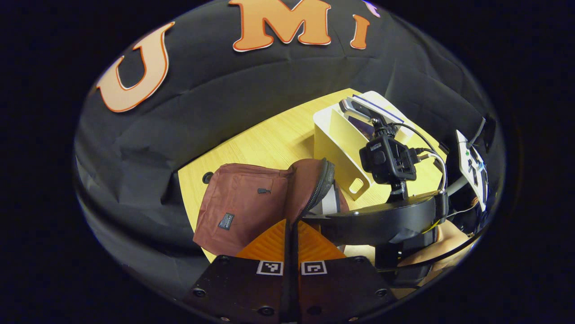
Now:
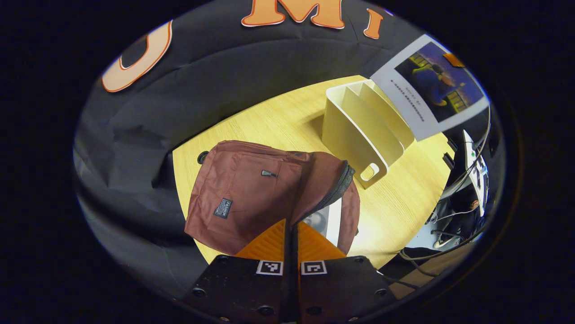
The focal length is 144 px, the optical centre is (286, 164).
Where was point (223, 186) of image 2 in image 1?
[226, 203]
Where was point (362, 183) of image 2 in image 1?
[351, 195]
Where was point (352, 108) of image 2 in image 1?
[338, 131]
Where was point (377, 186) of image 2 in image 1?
[366, 197]
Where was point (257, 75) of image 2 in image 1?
[252, 100]
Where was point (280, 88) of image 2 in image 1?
[275, 110]
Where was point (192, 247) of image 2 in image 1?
[200, 257]
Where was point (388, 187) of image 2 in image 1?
[377, 197]
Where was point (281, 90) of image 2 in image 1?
[275, 111]
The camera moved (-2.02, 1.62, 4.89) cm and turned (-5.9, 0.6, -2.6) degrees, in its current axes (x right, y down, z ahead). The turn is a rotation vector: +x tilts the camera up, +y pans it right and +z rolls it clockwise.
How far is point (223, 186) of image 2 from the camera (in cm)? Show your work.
Same point in image 1: (226, 203)
Lens distortion: too large to triangulate
Depth by eye ≈ 30.1 cm
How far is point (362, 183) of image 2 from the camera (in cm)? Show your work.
Same point in image 1: (351, 195)
Lens distortion: too large to triangulate
Depth by eye ≈ 34.8 cm
